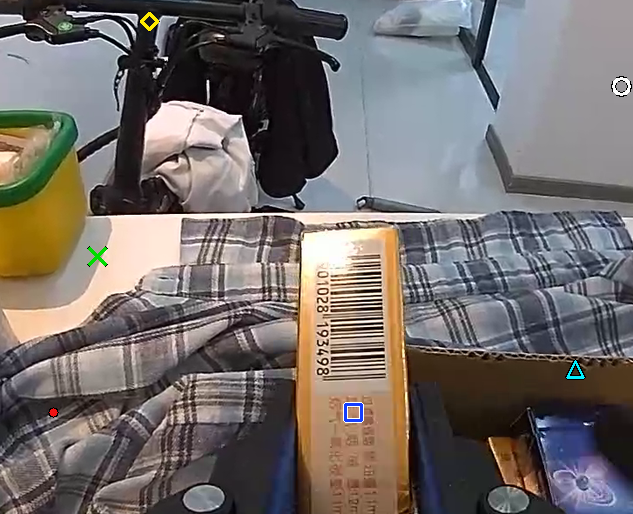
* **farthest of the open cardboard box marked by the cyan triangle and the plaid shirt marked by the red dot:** The plaid shirt
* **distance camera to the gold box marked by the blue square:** 103 millimetres
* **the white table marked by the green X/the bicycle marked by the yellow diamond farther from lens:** The bicycle
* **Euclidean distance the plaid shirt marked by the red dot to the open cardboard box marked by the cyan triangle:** 269 millimetres
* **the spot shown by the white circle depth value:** 1325 millimetres
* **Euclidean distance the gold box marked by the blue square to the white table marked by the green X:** 325 millimetres
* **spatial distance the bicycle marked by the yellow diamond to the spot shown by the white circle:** 1348 millimetres
